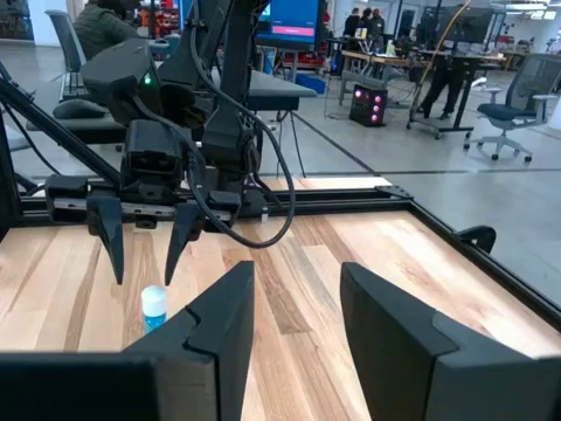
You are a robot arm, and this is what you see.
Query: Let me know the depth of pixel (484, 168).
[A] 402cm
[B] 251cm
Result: A
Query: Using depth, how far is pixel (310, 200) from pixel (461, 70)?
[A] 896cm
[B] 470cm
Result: B
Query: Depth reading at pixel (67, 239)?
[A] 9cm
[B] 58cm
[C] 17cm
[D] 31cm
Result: B
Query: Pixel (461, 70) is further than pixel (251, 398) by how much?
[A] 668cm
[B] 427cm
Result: B
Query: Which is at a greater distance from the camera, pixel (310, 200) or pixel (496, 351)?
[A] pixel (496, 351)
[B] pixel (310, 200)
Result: B
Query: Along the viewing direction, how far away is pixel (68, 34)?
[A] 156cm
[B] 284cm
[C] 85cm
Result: B
